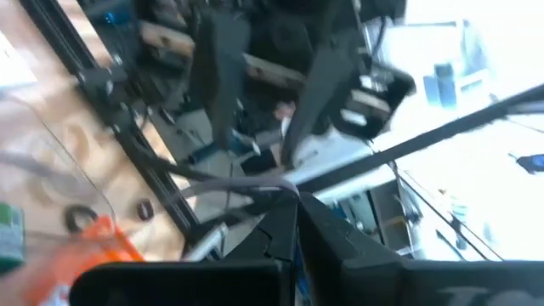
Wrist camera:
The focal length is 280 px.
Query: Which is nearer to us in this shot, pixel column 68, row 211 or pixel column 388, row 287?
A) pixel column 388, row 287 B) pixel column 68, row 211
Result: A)
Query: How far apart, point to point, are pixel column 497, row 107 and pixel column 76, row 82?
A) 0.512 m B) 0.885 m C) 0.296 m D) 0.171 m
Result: B)
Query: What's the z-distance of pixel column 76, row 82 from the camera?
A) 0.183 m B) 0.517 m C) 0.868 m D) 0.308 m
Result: B)
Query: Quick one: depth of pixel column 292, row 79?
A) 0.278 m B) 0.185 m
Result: B)
